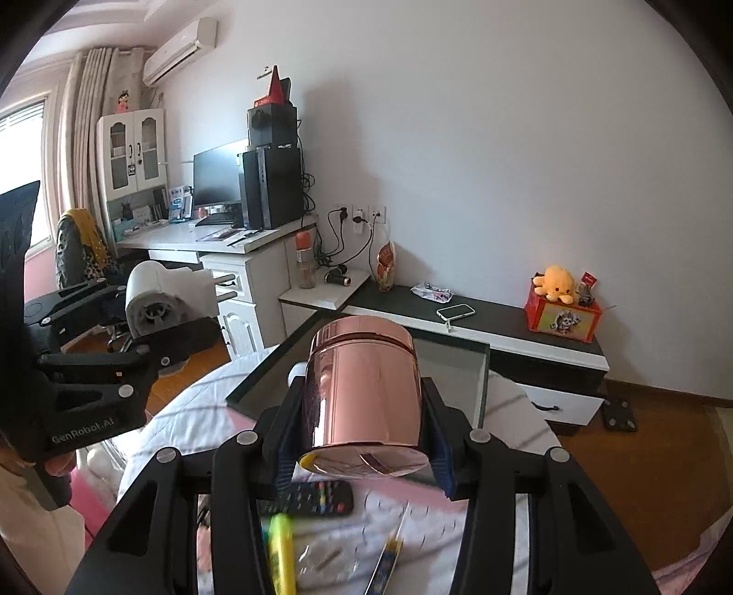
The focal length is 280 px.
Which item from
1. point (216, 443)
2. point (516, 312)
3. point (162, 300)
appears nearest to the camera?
point (162, 300)

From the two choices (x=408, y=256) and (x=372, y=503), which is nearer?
(x=372, y=503)

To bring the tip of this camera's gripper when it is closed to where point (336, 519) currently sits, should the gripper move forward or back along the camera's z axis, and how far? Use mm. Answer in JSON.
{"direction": "forward", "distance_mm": 94}

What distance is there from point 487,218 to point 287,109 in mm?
1033

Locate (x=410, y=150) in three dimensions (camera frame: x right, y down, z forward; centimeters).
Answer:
(22.0, -71.8, 107.7)

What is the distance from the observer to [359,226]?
1335 mm

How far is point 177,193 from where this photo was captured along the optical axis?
5.585 feet

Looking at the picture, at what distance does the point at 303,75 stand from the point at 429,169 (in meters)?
0.84

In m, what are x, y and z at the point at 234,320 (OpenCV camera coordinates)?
(-0.578, 0.028, 1.212)

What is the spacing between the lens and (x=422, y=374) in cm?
40.4

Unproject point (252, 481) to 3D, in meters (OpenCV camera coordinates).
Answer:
(-0.029, 0.046, 0.064)

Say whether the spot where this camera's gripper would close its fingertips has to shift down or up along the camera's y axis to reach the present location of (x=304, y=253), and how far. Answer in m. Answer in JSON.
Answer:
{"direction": "up", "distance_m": 0.301}

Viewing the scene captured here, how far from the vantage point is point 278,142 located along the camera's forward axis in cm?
104.9

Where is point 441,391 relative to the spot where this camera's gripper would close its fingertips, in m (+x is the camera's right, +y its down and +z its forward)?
(0.111, 0.070, 0.242)

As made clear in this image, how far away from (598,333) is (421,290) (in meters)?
0.98

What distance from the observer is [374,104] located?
1019mm

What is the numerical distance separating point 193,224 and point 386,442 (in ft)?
6.28

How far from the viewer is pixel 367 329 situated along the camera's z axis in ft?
0.34

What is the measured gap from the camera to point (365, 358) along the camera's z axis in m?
0.09

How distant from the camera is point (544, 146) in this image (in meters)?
0.83

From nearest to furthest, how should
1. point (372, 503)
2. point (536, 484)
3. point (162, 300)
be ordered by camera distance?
point (536, 484), point (162, 300), point (372, 503)

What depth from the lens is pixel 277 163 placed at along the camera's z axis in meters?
1.07

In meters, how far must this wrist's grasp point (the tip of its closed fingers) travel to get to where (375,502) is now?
0.19

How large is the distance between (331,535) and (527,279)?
1274 millimetres

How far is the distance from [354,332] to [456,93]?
1278 mm

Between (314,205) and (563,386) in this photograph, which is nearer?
(563,386)
